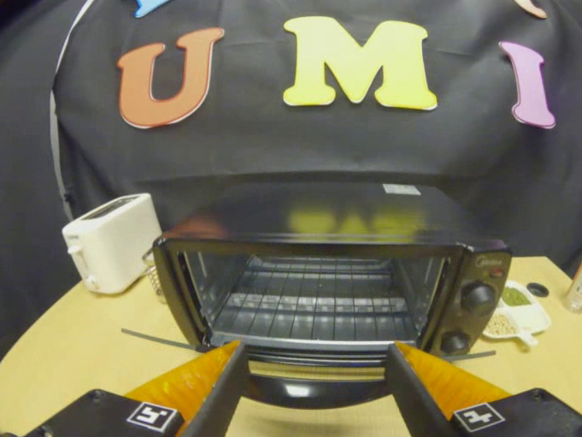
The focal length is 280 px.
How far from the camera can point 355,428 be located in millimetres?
198

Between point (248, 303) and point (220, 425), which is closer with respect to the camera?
point (220, 425)

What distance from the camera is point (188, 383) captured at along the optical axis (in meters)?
0.093

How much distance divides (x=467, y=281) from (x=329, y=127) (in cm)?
50.5

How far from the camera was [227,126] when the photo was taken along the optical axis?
24.53 inches

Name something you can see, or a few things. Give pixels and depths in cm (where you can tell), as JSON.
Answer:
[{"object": "white dish", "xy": [523, 315], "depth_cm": 30.9}, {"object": "wire rack", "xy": [313, 303]}, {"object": "toaster oven", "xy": [330, 272], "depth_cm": 44.9}, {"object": "white toaster", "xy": [110, 242], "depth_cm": 44.1}]

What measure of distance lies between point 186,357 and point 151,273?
0.241 metres

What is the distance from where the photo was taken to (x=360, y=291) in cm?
38.7

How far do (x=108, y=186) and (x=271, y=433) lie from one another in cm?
79.8

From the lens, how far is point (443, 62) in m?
0.516

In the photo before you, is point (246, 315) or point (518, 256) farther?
point (518, 256)

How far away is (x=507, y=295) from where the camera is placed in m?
0.362

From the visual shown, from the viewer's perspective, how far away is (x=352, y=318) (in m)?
0.330

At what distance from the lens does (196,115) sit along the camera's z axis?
2.030 feet

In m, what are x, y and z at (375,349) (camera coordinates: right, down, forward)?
(0.096, 0.173, 0.274)

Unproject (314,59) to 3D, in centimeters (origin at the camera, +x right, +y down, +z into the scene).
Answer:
(4.4, -45.4, 56.8)

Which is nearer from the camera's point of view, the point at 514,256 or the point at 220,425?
the point at 220,425

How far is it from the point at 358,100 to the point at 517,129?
444 millimetres
